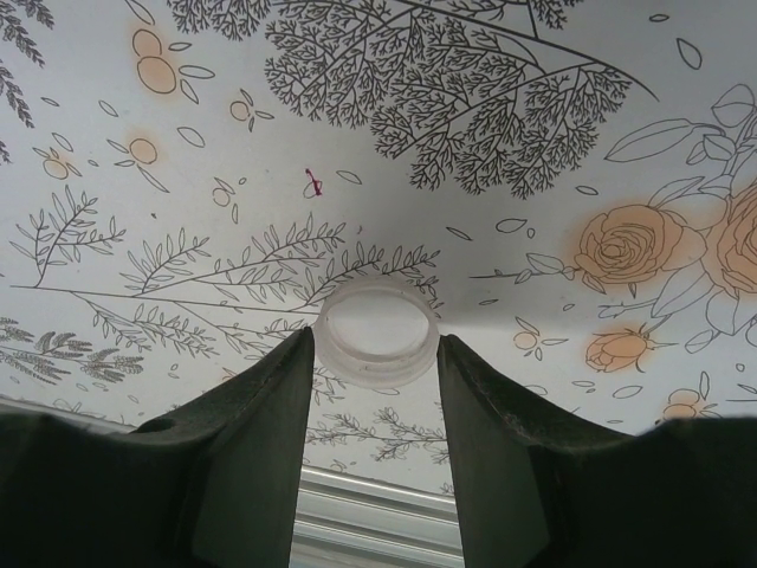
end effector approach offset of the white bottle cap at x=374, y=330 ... 1.2 centimetres
